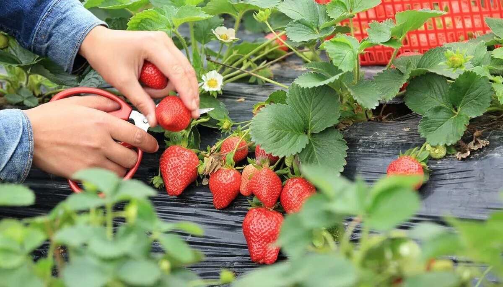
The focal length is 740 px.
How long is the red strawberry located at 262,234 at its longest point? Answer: Roughly 5.4 cm.
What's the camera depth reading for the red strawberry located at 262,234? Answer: About 70.7 cm from the camera.
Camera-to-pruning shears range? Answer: I'd say 79.6 cm.
